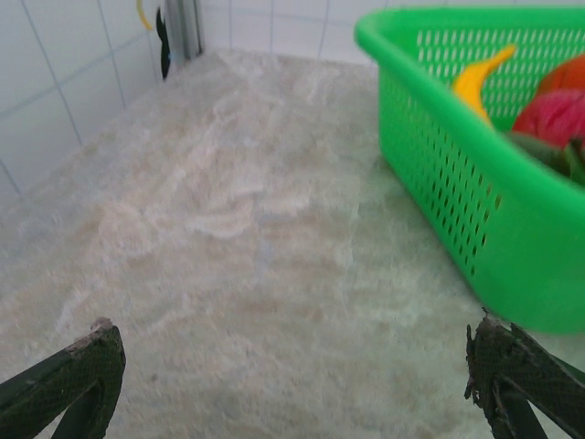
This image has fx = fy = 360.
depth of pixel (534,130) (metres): 0.241
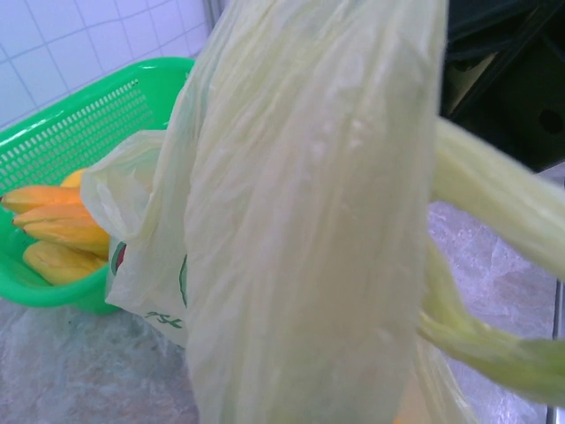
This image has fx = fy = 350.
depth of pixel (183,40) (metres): 0.765
